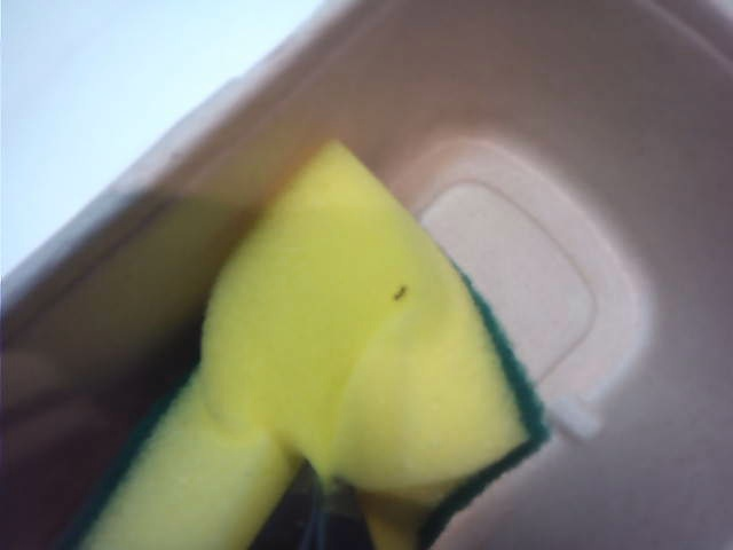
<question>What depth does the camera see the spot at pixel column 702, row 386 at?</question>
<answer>127 millimeters</answer>
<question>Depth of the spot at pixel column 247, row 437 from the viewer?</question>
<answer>91 millimeters</answer>
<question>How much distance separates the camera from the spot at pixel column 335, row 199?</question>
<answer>98 millimeters</answer>
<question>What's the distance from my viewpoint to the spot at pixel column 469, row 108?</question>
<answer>127 millimeters</answer>
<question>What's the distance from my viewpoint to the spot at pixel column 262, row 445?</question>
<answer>90 millimeters</answer>
